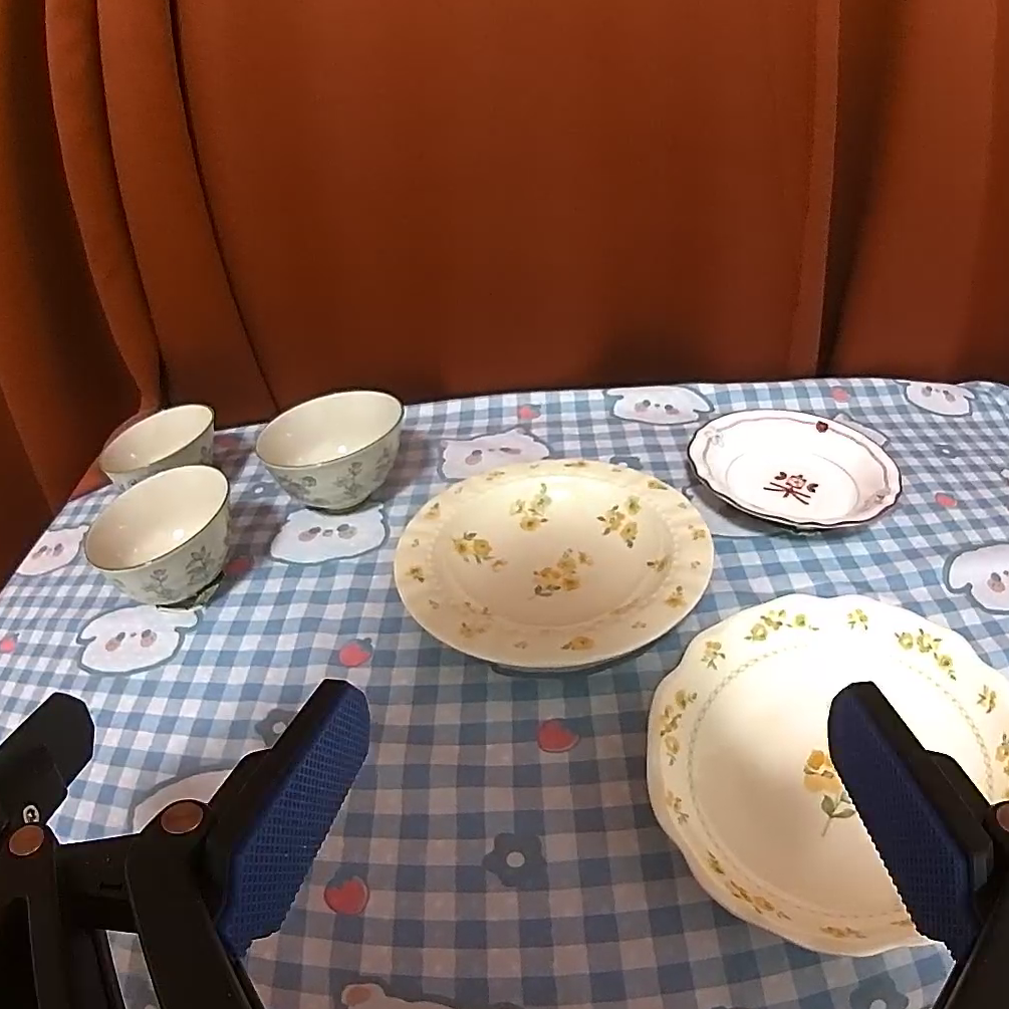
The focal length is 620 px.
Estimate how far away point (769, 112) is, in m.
0.465
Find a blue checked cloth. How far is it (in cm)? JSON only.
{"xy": [498, 920], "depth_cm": 23.6}
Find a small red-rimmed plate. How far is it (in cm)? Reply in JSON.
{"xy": [788, 467], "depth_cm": 52.0}
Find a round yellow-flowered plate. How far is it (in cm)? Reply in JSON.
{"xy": [548, 561], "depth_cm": 42.7}
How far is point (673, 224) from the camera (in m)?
0.539
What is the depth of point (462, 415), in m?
0.618
